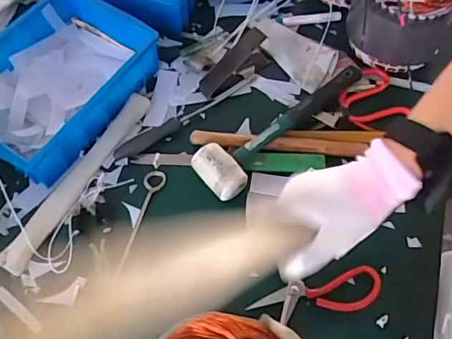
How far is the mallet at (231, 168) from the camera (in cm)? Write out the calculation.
Opposite edges: (214, 195), (352, 65)
Actual size ~ 26.9 cm
Apparent size = sqrt((352 - 214)**2 + (195 - 65)**2) = 190 px
Focal length ~ 450 px
Depth = focal length * actual size / apparent size = 450 * 26.9 / 190 = 63.7 cm
